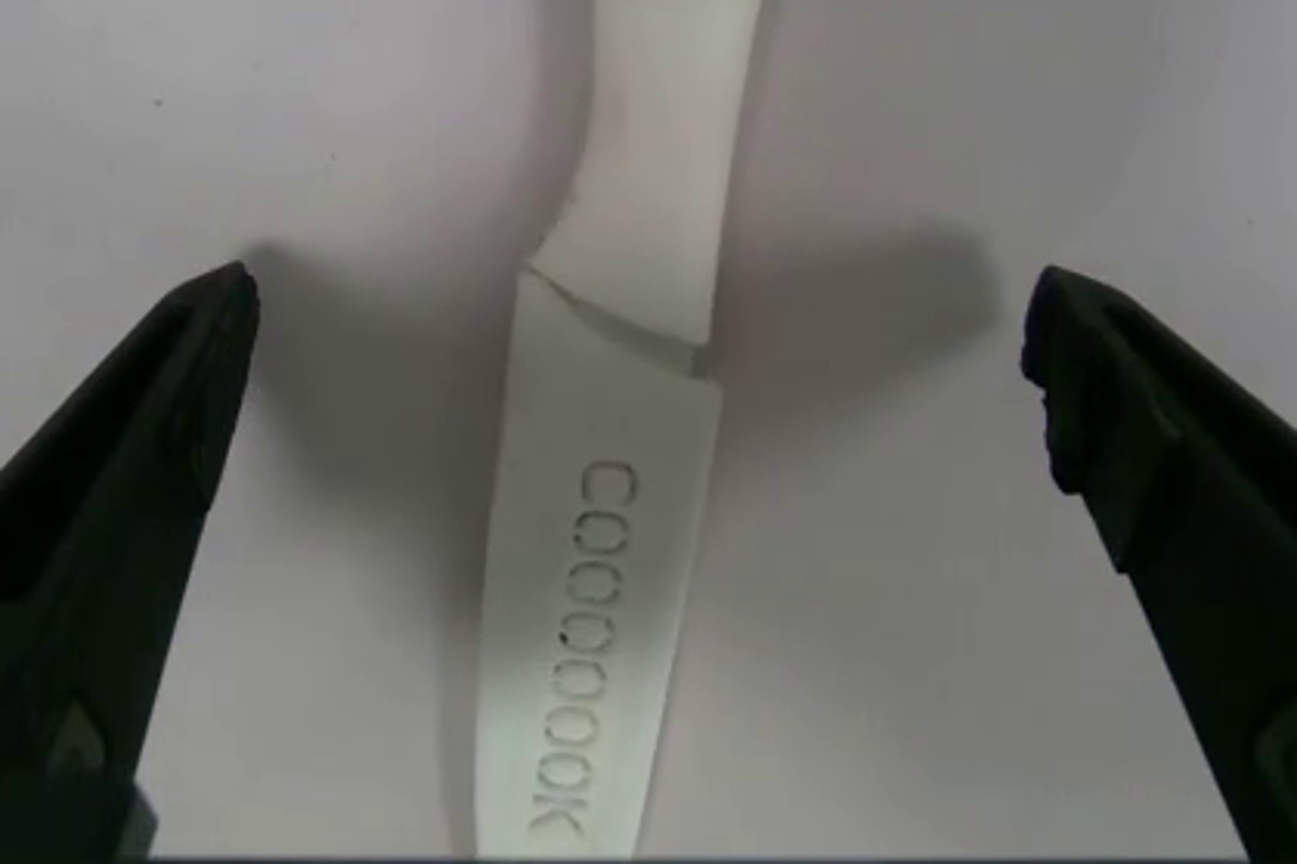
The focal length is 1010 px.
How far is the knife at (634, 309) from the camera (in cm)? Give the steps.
Actual size ≈ 2.3 cm
Endpoints: (519, 294), (709, 320)
Size in pixels = √((709 - 519)² + (320 - 294)²) = 192 px
Distance = focal length × actual size / size in pixels = 1010 × 2.3 / 192 = 12.1 cm
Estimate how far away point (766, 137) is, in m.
0.126
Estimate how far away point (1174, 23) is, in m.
0.123
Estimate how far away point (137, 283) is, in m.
0.130
